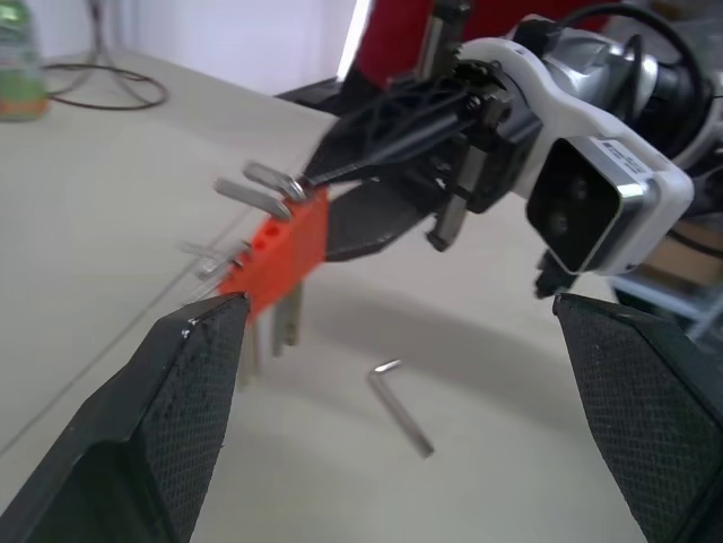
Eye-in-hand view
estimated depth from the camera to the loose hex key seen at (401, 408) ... 11.1 in
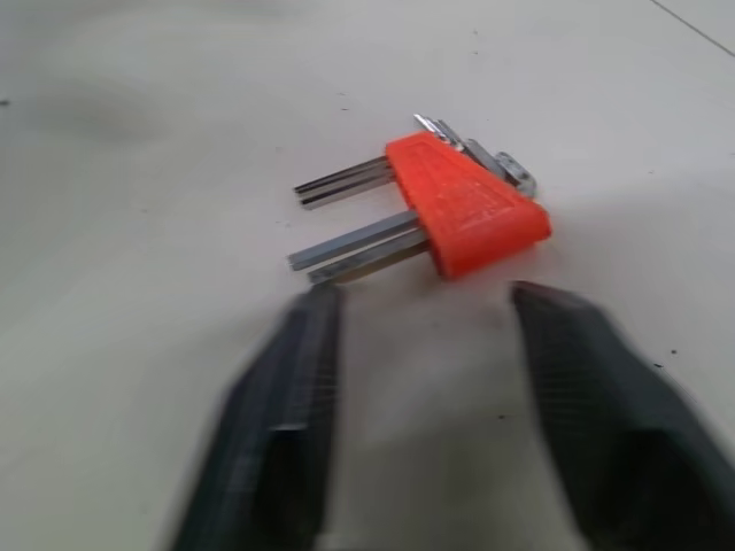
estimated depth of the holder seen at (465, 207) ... 4.2 in
